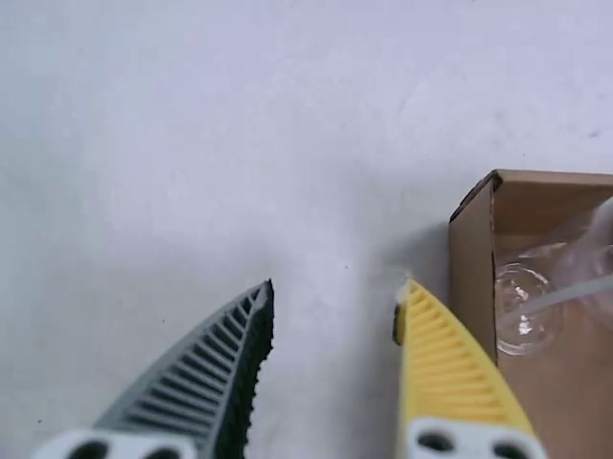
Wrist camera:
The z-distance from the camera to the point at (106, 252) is 0.197 metres.
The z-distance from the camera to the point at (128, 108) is 0.215 metres.
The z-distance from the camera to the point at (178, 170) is 0.207 metres.
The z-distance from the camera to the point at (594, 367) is 0.189 metres.
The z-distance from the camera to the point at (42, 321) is 0.192 metres.
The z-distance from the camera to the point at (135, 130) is 0.212 metres.
